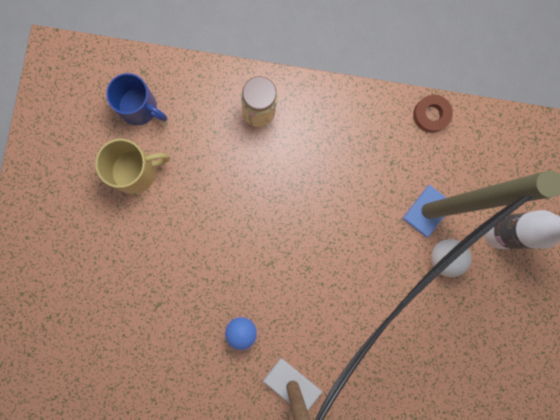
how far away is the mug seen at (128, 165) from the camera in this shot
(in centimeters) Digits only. 91.1
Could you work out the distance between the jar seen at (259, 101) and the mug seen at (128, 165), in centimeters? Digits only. 28.3
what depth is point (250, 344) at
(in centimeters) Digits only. 85.7
